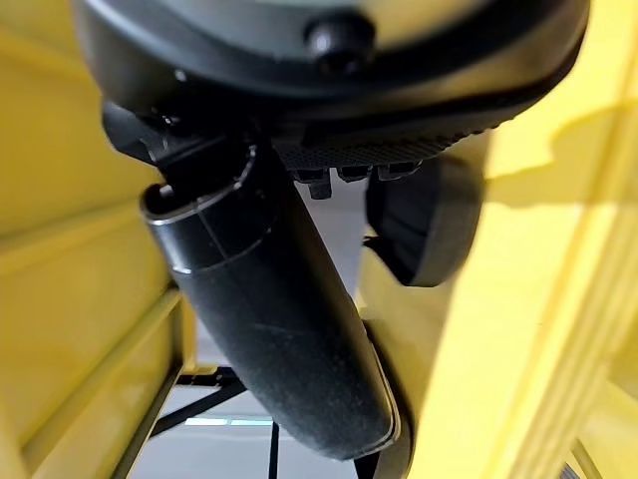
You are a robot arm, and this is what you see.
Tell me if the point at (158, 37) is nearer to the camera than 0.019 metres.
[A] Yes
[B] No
[B]
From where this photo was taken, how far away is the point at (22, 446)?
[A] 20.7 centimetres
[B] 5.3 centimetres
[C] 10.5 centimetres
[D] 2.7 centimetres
[A]
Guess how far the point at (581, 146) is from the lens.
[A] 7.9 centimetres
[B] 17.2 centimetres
[B]
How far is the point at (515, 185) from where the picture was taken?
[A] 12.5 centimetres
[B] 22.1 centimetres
[B]
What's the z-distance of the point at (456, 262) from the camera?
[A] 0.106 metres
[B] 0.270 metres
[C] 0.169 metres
[B]
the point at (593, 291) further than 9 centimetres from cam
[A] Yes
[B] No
[A]
